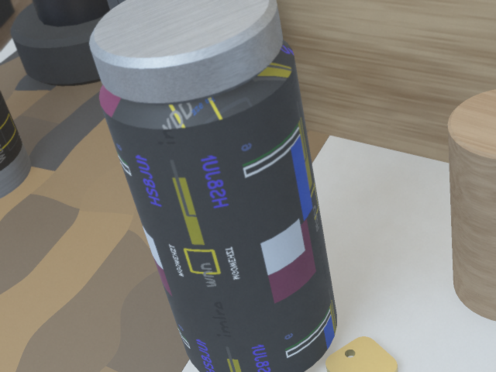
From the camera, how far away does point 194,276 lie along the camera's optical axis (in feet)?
0.829

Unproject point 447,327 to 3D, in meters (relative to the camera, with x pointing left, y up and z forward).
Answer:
(-0.077, -0.054, 0.297)

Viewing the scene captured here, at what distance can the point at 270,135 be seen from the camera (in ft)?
0.743

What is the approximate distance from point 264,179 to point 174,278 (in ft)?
0.172

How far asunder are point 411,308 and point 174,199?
123 mm

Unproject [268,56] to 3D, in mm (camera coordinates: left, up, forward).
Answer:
(-6, 37, 220)

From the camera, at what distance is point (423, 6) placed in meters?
0.334

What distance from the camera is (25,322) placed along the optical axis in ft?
1.122

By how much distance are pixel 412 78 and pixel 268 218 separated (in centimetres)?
15.2

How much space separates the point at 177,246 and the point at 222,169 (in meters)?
0.036

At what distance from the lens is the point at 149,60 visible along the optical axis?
0.683ft

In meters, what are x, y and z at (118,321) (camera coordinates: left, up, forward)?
(0.056, -0.058, 0.332)

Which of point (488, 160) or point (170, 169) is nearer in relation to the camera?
point (170, 169)

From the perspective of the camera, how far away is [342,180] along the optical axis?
15.07 inches

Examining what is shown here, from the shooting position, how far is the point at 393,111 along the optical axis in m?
0.379

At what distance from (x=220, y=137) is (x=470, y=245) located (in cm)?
11.3

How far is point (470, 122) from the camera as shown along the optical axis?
0.873 feet

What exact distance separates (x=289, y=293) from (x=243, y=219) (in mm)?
39

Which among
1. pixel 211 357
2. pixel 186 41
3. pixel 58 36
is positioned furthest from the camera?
pixel 58 36

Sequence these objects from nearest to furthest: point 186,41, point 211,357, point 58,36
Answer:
1. point 186,41
2. point 211,357
3. point 58,36

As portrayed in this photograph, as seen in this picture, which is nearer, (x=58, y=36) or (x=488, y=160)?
(x=488, y=160)

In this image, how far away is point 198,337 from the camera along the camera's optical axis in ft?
0.903

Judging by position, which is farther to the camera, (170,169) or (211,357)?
(211,357)
